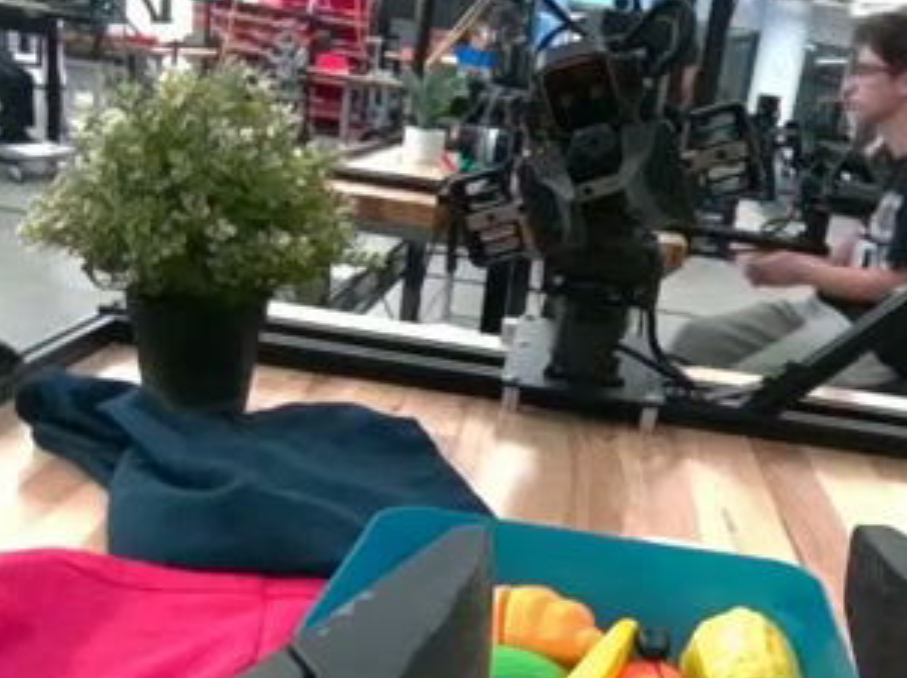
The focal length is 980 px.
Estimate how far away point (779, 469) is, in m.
0.726
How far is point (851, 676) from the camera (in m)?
0.346
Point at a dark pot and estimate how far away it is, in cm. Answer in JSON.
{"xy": [196, 334], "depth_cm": 60.7}
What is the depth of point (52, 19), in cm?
469.5
